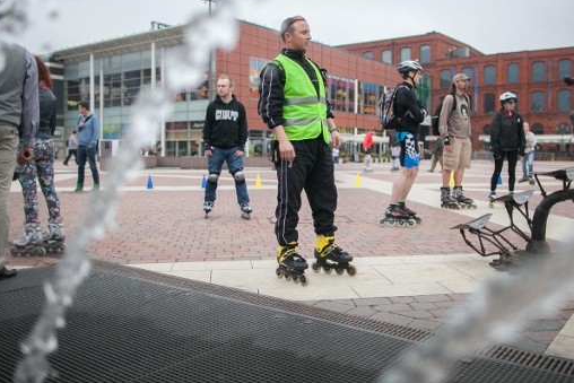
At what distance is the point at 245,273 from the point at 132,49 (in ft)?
125

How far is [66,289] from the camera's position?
46.5 inches

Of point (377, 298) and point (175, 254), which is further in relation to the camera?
point (175, 254)

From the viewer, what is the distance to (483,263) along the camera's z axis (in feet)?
13.8

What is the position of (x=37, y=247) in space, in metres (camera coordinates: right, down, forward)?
(-2.41, 0.54, 4.68)

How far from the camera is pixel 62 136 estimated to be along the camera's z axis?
168 ft

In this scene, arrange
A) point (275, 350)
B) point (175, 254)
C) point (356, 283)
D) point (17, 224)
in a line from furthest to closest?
point (17, 224), point (175, 254), point (356, 283), point (275, 350)

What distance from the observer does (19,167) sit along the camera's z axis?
4.48 meters

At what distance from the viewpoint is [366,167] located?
20961 mm

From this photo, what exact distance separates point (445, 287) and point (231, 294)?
158 cm

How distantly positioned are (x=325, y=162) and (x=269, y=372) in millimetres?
1992

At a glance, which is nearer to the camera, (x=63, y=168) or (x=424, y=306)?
(x=424, y=306)

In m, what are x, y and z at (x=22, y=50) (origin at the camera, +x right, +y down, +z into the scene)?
(-1.99, -1.06, 3.60)

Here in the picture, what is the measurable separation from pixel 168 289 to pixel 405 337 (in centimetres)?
169

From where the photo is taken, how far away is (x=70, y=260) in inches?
46.5

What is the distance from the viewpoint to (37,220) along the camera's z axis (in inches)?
186

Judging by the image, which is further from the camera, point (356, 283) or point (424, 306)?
point (356, 283)

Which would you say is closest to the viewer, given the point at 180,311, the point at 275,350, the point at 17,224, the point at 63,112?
the point at 275,350

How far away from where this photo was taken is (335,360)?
229 cm

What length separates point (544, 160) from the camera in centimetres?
4765

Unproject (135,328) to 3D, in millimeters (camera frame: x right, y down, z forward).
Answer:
(-854, 768, 2724)

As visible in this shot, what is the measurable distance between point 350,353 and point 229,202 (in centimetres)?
694

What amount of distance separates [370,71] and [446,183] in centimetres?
4981
